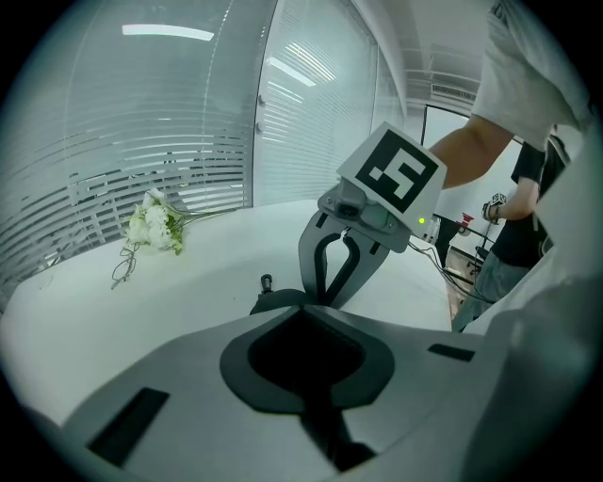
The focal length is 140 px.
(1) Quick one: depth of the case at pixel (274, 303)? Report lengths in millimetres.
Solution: 129 mm
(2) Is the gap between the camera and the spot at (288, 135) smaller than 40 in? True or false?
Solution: true
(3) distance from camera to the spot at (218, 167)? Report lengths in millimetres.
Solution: 365 mm
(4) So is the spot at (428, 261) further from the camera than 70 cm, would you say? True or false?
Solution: false
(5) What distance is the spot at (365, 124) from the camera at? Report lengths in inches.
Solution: 34.5 in
